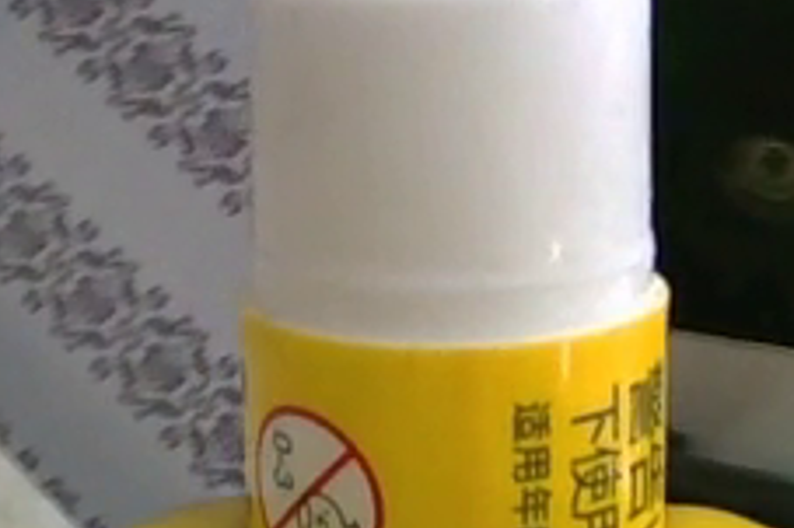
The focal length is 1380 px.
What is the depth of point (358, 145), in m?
0.073
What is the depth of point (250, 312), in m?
0.079
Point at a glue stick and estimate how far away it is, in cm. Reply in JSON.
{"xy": [456, 295], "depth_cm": 7.2}
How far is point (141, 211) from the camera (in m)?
0.818
